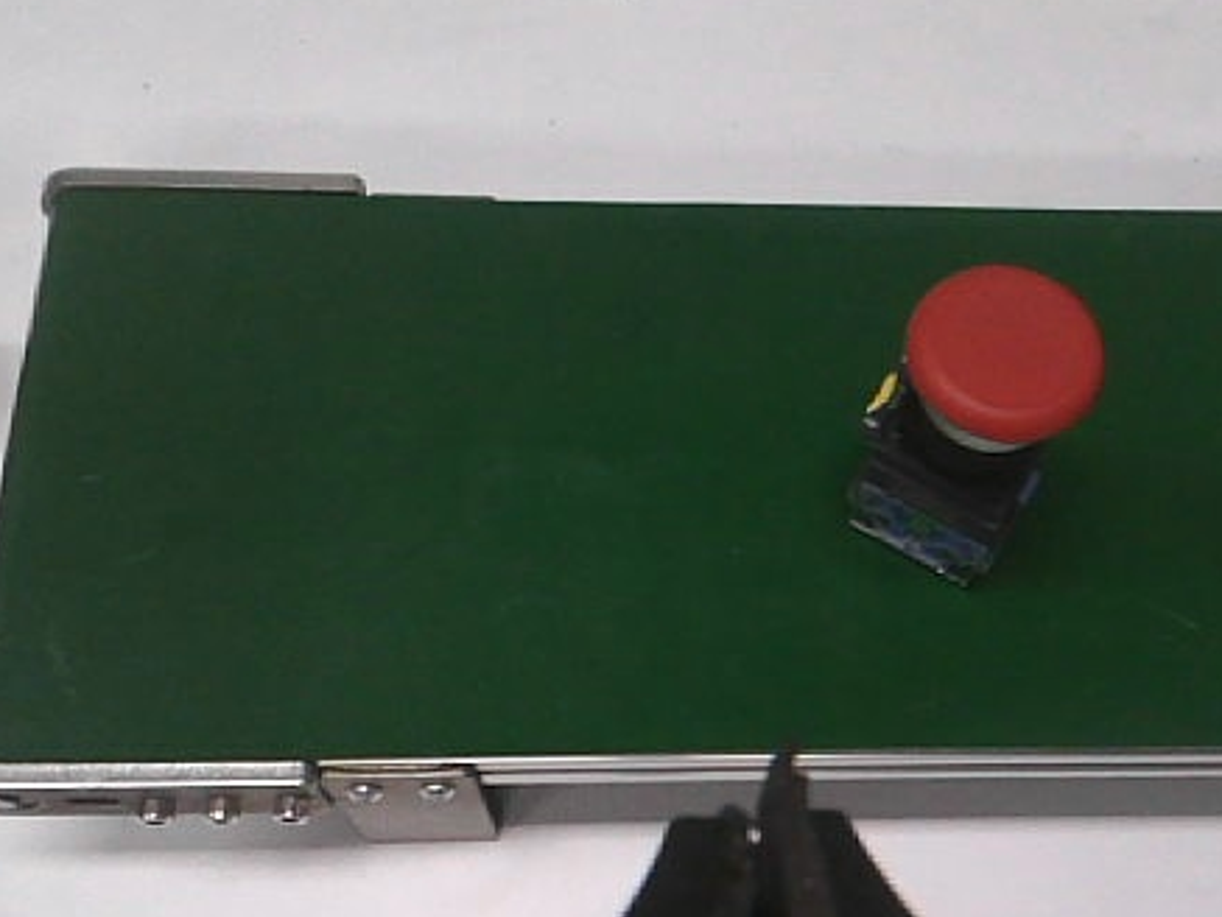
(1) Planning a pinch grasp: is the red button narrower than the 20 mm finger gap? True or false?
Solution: false
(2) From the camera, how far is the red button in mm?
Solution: 257
